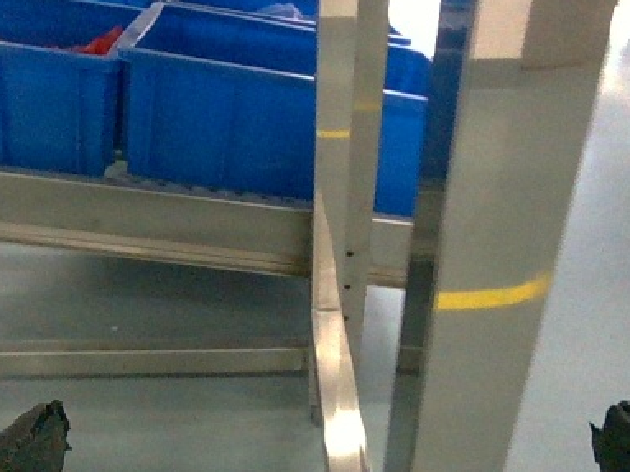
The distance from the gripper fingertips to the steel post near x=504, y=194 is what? Approximately 112 mm.
